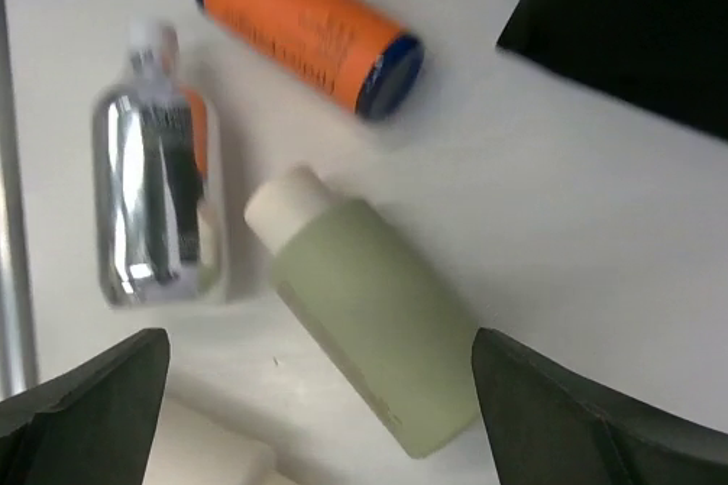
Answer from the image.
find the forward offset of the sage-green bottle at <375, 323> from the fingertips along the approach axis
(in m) About 0.072 m along the axis.
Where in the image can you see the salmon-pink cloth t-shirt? I can't spot any salmon-pink cloth t-shirt.
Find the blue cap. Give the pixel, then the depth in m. <392, 76>, 0.299 m
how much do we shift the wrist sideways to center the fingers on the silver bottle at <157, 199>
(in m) My estimate is 0.088 m to the left.
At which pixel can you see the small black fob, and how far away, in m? The camera can't see the small black fob from here.
